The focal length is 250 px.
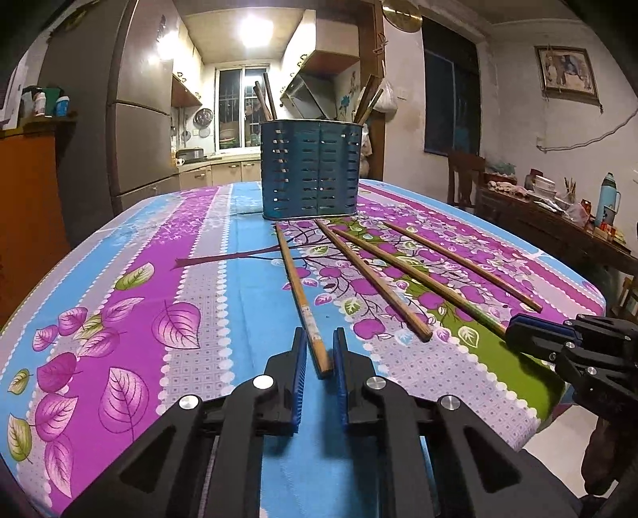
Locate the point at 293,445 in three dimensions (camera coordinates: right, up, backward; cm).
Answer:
(-1.0, -7.0, -8.0)

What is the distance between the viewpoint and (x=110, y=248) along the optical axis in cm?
25.4

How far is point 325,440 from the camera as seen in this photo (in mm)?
83

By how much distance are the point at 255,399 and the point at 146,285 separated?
17.2 centimetres

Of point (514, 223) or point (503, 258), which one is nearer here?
point (503, 258)

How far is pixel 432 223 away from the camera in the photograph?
13.92 inches

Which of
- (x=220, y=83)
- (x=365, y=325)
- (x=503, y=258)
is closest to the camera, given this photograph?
(x=365, y=325)

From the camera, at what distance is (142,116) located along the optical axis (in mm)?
650

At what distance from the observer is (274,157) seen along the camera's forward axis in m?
0.296

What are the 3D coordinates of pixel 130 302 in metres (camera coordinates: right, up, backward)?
(-0.152, -0.025, -0.156)

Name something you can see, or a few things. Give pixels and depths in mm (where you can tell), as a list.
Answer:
- chair (465, 179): 1686 mm
- blue slotted utensil holder (311, 171): 312 mm
- cluttered side table (558, 223)

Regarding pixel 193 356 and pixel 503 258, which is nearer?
pixel 193 356

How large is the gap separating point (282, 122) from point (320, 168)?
0.084m

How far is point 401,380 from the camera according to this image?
0.109m

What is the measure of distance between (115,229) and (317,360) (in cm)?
44.6

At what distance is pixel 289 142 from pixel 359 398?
30.1cm

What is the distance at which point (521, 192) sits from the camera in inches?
39.15

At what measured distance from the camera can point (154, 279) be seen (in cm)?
18.8
